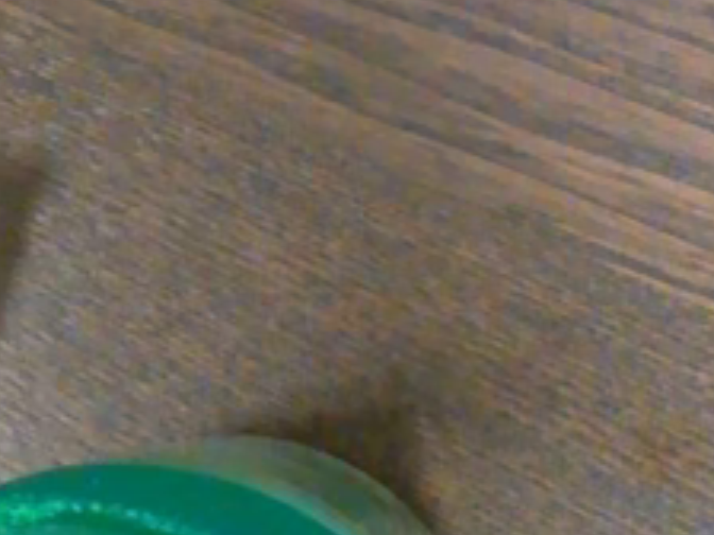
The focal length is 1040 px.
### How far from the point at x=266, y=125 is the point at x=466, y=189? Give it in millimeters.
31 millimeters

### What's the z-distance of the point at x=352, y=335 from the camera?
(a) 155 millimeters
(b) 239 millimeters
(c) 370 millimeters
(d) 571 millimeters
a

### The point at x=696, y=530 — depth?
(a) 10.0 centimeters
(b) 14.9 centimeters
b

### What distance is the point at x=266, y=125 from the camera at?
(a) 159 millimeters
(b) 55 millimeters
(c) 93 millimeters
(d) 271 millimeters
a

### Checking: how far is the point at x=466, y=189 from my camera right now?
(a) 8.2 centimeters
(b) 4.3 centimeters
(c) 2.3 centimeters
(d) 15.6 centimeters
d

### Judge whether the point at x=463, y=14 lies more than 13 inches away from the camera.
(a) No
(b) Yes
a

